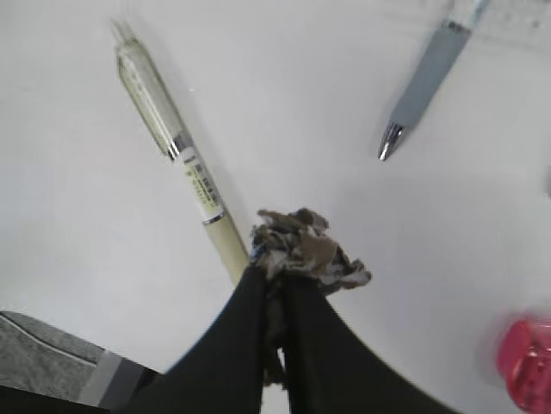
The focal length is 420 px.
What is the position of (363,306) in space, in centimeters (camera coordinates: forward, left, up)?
(21.0, -4.3, -5.8)

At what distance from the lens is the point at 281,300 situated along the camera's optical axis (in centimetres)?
10.4

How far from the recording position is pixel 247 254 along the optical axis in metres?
0.209

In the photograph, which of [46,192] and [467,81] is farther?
[46,192]

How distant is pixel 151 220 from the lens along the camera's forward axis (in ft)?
0.708

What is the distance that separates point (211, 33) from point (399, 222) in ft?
0.386

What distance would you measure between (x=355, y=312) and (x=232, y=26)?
0.480ft

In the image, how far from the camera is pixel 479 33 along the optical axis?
16.2 centimetres

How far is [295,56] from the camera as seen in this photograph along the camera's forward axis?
0.582ft

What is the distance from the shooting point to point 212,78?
18.7 centimetres

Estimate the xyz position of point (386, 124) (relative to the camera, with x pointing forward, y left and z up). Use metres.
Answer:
(0.179, -0.046, 0.028)

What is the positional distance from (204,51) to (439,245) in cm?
13.6

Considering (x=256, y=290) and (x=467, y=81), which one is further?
(x=467, y=81)

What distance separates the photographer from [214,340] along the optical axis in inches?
3.20

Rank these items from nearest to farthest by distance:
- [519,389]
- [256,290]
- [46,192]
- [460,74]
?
[256,290]
[460,74]
[519,389]
[46,192]

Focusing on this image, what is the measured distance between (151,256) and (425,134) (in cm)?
14.8

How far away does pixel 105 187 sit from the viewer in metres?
0.214
